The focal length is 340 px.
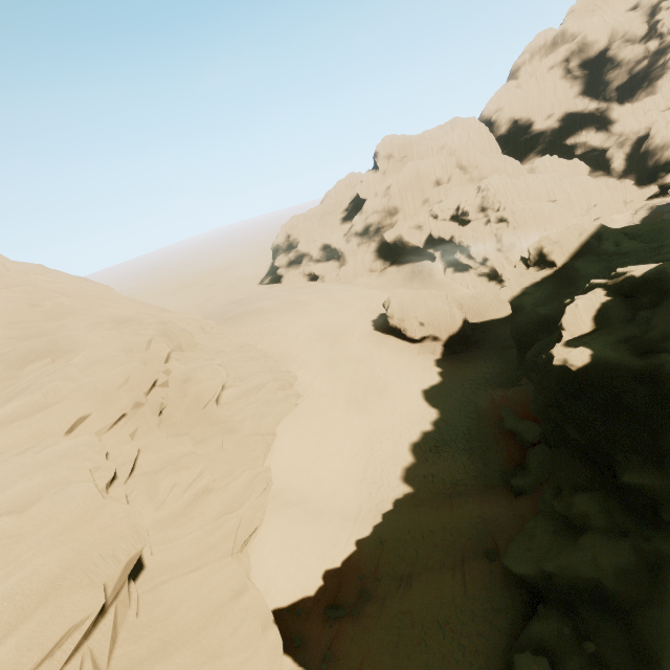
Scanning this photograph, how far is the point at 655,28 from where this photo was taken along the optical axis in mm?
66438

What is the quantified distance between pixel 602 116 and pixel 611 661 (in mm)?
100483

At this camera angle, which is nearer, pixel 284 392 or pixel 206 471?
pixel 206 471

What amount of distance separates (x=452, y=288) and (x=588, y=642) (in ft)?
150

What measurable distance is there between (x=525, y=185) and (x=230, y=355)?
5923cm

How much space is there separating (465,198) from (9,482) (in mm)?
67202

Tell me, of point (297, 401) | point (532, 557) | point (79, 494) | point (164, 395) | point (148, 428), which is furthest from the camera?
point (297, 401)

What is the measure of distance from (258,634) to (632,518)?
13.4 metres

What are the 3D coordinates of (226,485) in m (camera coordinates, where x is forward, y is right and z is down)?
(16.09, -5.21, 7.22)

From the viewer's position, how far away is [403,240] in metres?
67.6

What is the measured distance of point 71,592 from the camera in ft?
20.4

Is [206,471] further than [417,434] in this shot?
No

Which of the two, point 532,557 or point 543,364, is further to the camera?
point 543,364

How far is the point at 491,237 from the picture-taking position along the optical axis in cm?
5209

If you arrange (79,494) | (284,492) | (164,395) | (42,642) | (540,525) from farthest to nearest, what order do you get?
(284,492), (164,395), (540,525), (79,494), (42,642)

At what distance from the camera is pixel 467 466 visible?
22453 mm

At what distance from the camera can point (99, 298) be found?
25.9 meters

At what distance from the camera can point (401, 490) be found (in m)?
21.3

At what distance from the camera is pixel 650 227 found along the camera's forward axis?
26047 millimetres

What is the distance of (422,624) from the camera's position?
43.1ft

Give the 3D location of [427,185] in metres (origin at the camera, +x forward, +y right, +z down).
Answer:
(71.38, 19.74, -31.78)

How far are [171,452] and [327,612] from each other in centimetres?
961

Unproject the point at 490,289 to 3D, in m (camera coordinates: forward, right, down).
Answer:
(48.31, 22.42, -6.57)
